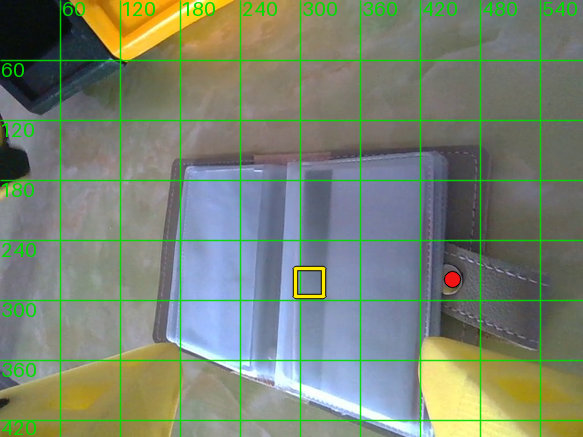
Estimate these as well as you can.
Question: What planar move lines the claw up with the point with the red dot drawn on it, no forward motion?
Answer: 4.9cm to the right / 0.7cm up

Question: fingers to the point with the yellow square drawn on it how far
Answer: 5.0cm

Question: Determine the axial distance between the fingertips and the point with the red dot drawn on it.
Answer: 2.5cm

